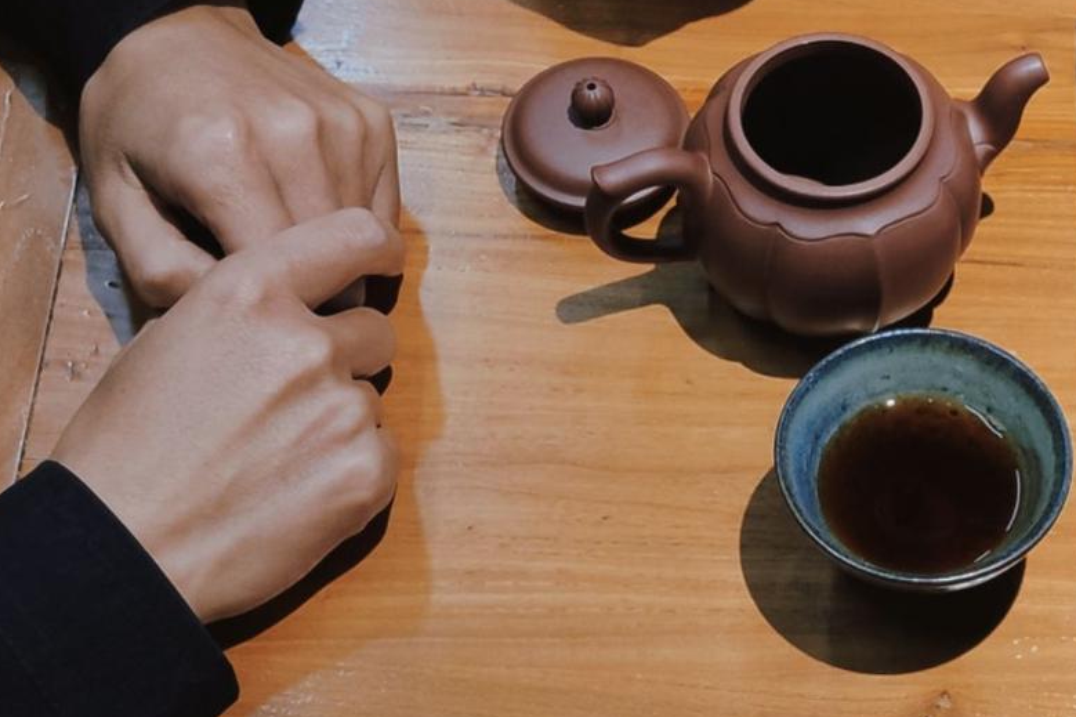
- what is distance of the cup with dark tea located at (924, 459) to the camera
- I'd say 28.0in.
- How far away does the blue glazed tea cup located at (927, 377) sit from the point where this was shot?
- Roughly 28.1in from the viewpoint.
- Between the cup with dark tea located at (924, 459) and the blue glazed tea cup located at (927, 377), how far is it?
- Best guess: 1.0in.
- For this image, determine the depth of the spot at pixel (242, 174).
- Somewhere near 28.9in.
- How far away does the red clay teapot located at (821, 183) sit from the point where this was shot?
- The red clay teapot located at (821, 183) sits about 28.5in away.
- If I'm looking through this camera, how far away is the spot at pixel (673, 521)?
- That's 28.9in.
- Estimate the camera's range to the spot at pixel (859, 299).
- The spot at pixel (859, 299) sits about 28.1in away.
